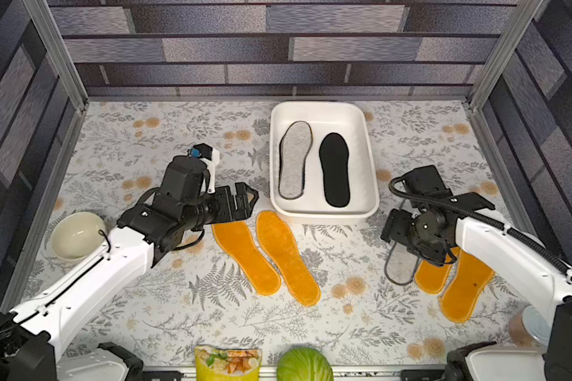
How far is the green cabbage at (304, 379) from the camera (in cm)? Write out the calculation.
Endpoints: (275, 379), (333, 379)
Physical span ≈ 10.0 cm
Span in the image = 333 - 275 = 58 px
Focal length ≈ 410 px
Distance from the camera = focal length * physical span / span in the image = 410 * 10.0 / 58 = 70.7 cm
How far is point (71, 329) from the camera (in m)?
0.459
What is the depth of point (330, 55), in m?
1.164
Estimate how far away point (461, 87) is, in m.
1.254
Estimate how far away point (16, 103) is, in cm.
95.8
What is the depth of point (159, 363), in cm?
79.3
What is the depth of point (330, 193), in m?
1.012
